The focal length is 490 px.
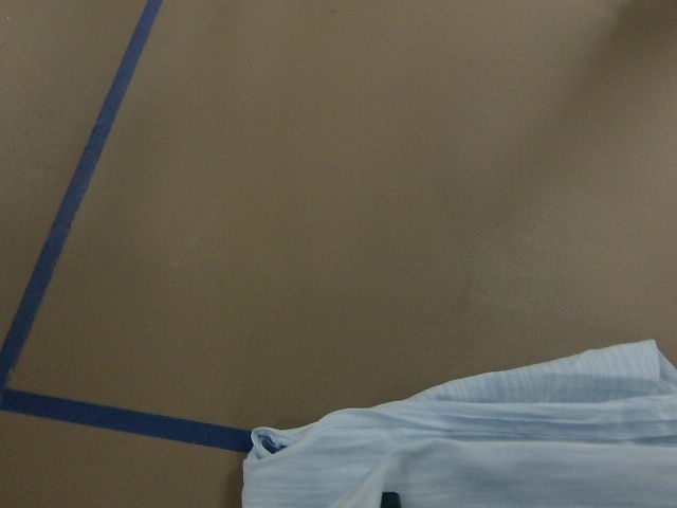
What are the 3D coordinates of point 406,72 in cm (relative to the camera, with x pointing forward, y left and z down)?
(33.5, -4.6, -12.6)

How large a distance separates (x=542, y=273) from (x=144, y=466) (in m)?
0.235

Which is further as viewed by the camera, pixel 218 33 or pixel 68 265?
pixel 218 33

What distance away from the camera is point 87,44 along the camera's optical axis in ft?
1.044

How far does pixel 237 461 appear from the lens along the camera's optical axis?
0.234 m

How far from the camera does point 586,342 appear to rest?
271 mm

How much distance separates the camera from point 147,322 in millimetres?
256

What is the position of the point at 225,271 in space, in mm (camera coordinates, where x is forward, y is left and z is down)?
(270, 62, 8)

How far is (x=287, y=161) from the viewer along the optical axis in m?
0.300

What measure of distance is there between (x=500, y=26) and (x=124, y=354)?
333 mm

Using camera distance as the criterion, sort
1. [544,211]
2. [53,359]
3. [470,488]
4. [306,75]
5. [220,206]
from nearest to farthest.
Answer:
[470,488], [53,359], [220,206], [544,211], [306,75]

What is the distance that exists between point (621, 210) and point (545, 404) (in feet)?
0.478

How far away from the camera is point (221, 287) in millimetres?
266

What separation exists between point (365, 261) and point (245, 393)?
9.6 cm

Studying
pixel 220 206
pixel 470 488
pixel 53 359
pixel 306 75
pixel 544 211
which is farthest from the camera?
pixel 306 75

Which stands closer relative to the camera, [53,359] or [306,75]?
[53,359]

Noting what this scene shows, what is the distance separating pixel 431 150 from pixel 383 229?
2.57 inches

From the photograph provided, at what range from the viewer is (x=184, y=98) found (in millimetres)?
310

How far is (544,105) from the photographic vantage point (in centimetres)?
33.6

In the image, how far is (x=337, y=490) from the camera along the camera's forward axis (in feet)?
0.721

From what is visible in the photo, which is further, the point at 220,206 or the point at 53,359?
the point at 220,206

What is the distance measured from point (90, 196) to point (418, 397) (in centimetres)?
21.1

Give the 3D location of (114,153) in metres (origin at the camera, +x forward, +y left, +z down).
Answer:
(0.290, 0.132, -0.061)
